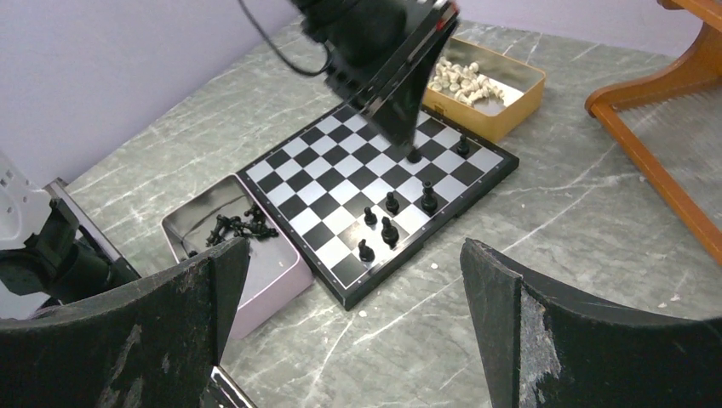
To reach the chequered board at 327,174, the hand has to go left.
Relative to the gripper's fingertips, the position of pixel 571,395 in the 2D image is lower.
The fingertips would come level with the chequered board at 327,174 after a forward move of 27.5 centimetres.
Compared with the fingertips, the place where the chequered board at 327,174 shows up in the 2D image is higher.
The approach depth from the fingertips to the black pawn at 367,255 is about 13.9 centimetres.
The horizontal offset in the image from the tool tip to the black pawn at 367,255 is 0.5 centimetres to the right.
